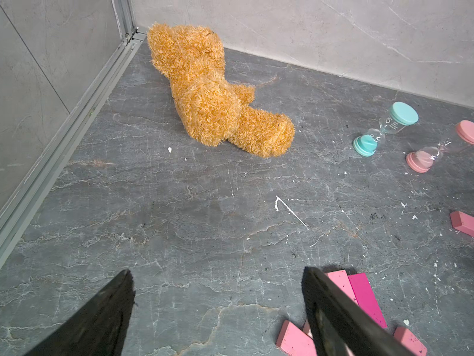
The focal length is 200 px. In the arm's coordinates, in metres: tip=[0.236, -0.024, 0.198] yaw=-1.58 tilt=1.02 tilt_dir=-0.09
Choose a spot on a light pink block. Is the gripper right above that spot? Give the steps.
Light pink block: at (417, 345)
Going straight down, the gripper lands at: (201, 294)
Error right in the picture ≈ 0.267 m
Error up in the picture ≈ -0.053 m
Picture right, in the arm's axes = (cos(yaw), sin(yaw)) = (cos(-1.58), sin(-1.58)) = (-0.009, -1.000)
Picture up, in the arm's axes = (-sin(yaw), cos(yaw)) = (1.000, -0.009)
Move = error right × picture right + error up × picture up = 0.267 × (-0.009, -1.000) + (-0.053) × (1.000, -0.009) = (-0.055, -0.267) m
Target = tip + move = (0.236, -0.024) + (-0.055, -0.267) = (0.181, -0.291) m
Distance to move = √((-0.055)² + (-0.267)²) = 0.273 m
Lined up (within 0.02 m)? 0.273 ≥ 0.02, so no
